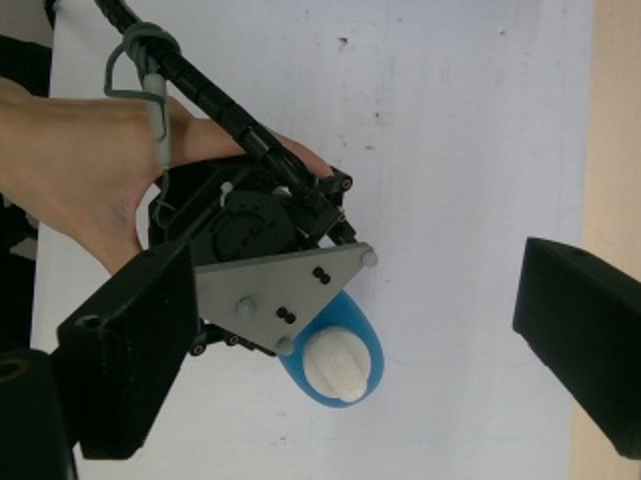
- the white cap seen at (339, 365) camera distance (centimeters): 20.5
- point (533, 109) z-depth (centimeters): 42.4
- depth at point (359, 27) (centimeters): 40.7
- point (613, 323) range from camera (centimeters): 7.4
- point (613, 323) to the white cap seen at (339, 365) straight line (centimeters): 14.4
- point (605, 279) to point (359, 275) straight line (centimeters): 32.6
